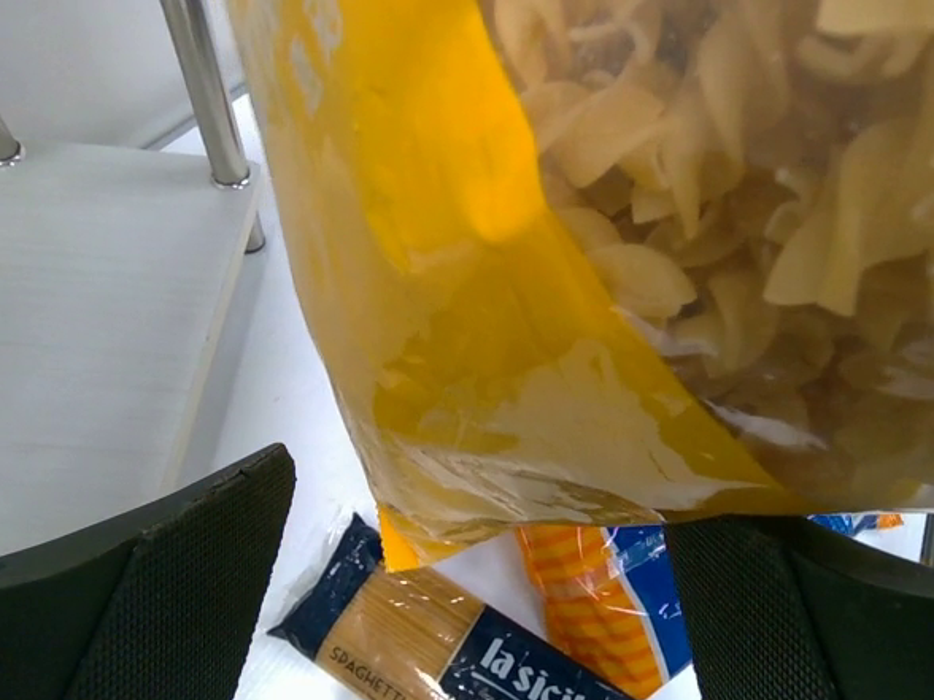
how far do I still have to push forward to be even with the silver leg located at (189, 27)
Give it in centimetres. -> 30.1 centimetres
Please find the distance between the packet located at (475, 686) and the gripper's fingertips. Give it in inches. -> 9.0 inches
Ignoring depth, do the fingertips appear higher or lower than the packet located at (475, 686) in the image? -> higher
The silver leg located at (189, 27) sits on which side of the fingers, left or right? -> left
